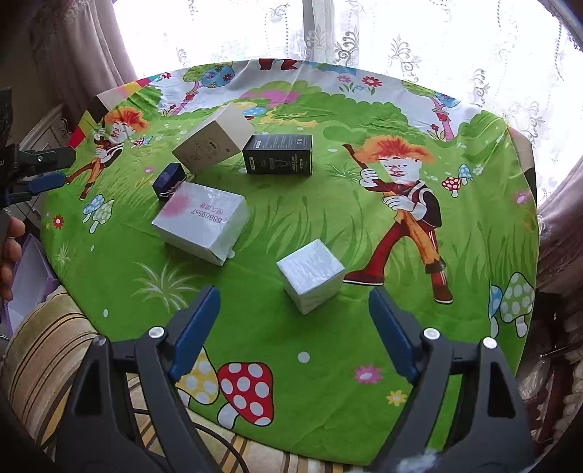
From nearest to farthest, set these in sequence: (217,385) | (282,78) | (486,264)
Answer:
(217,385) → (486,264) → (282,78)

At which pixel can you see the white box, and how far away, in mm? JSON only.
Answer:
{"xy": [204, 222], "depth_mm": 198}

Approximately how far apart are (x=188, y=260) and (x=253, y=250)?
0.238 ft

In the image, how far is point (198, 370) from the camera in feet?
0.501

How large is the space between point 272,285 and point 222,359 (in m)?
0.083

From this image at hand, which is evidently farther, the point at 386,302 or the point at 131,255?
the point at 131,255

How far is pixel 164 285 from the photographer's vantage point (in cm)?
20.0

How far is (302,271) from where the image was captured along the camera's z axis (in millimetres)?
158

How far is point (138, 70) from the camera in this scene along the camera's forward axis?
0.491 m

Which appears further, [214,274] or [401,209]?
[401,209]

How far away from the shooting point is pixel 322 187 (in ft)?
0.870

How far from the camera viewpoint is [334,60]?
0.425 metres

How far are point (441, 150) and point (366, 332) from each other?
1.036ft

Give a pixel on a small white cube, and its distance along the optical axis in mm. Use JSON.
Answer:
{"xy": [310, 276], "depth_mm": 155}

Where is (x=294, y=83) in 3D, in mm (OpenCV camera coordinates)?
(-1, -313, 422)

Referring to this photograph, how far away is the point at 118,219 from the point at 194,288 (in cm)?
18.4

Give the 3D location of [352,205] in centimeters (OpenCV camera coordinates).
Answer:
(6.5, -2.3, 24.8)

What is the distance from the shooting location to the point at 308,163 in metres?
0.260

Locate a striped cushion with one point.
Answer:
(47,338)

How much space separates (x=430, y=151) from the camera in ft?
0.993
